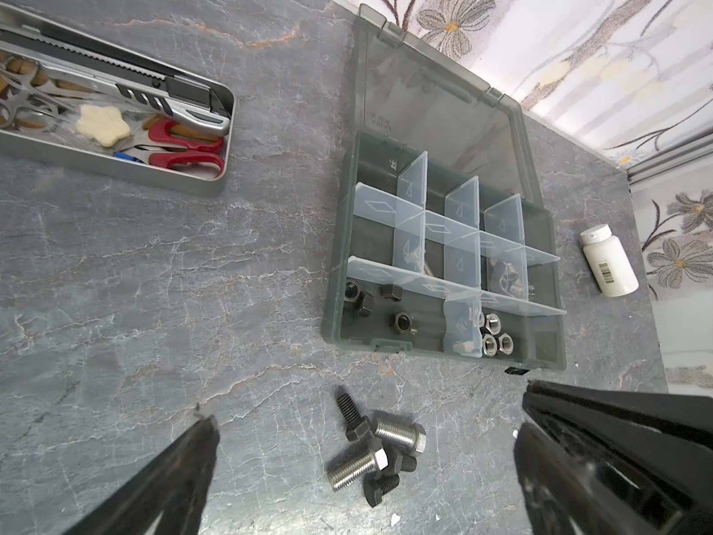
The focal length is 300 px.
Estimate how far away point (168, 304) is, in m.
0.225
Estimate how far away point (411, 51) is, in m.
0.409
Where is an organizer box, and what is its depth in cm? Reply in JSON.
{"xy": [333, 277], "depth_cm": 26.5}
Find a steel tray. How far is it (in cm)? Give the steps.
Location: (66, 157)
Opposite edges: (61, 165), (88, 35)
Apparent size = sqrt((88 - 61)**2 + (165 - 35)**2) = 133 px
True size ~ 9.1 cm
Distance from the camera = focal length * true size / apparent size = 300 * 9.1 / 133 = 20.5 cm
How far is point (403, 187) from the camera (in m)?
0.332
